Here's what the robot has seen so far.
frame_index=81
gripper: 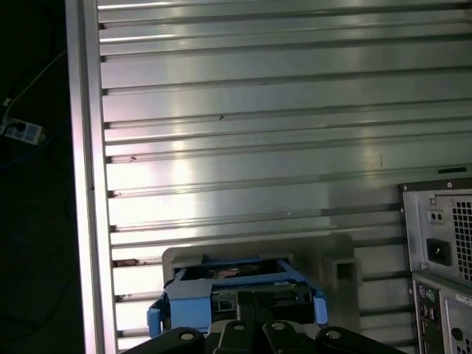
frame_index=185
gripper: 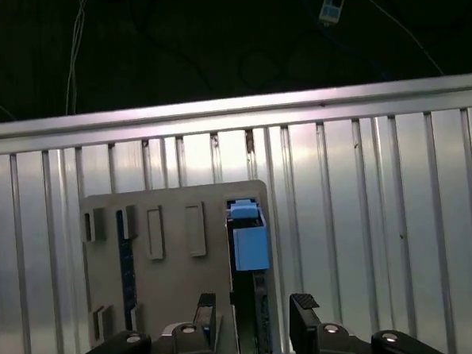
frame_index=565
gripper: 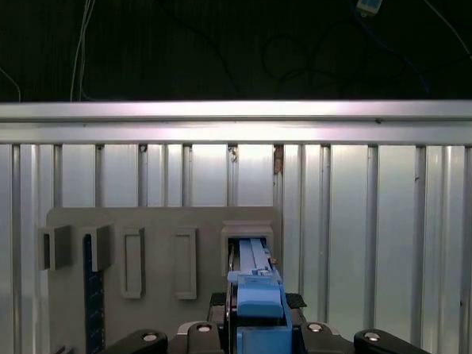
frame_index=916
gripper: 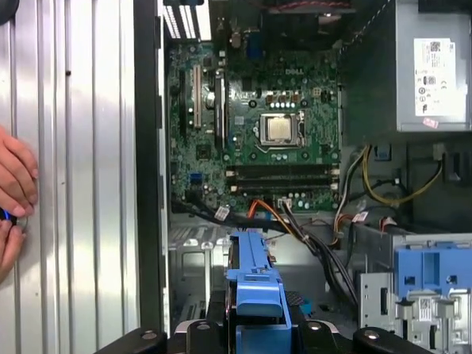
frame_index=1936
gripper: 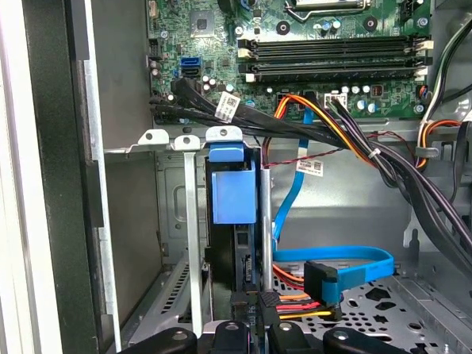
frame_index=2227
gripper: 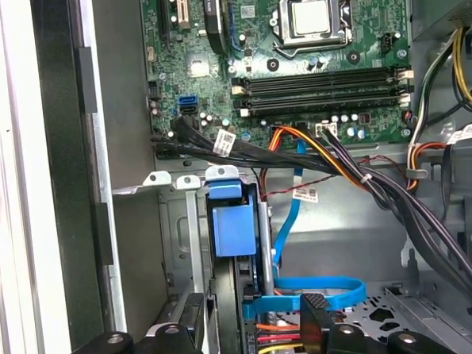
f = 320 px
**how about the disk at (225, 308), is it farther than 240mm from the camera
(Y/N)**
N

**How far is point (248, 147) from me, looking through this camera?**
237mm

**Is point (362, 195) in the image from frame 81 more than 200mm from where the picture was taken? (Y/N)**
Y

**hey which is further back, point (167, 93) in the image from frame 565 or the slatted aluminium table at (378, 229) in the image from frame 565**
point (167, 93) in the image from frame 565

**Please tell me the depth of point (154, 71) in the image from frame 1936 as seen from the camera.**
278mm

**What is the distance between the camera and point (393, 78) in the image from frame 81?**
377mm

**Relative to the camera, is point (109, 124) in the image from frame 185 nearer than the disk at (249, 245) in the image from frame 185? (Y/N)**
N

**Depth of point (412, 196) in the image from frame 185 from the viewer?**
346mm

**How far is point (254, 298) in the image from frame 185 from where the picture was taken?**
194mm

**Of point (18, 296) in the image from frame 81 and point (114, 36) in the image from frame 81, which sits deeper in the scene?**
point (18, 296) in the image from frame 81

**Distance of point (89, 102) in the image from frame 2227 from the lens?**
154mm

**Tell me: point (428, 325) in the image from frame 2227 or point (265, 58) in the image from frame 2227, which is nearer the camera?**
point (428, 325) in the image from frame 2227

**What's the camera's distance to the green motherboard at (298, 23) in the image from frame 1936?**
277mm

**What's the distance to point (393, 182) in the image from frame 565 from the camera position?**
268mm

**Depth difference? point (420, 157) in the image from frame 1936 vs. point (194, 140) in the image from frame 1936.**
116mm

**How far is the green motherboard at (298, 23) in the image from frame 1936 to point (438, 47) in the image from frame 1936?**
126mm

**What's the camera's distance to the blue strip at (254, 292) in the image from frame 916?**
131mm

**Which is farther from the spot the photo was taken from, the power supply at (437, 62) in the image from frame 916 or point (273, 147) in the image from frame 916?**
point (273, 147) in the image from frame 916

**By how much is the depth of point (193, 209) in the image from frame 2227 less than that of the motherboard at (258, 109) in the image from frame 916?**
290mm

